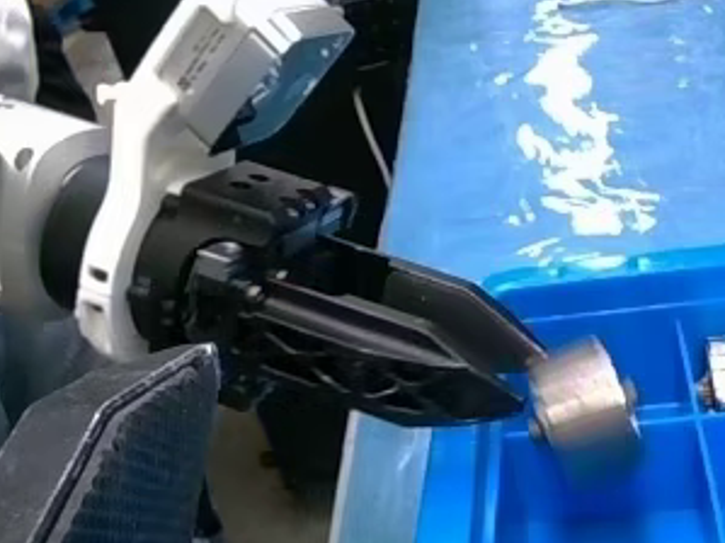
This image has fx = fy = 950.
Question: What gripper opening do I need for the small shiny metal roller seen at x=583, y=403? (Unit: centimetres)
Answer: 2.7

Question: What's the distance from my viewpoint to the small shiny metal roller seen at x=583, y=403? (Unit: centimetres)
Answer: 23.5

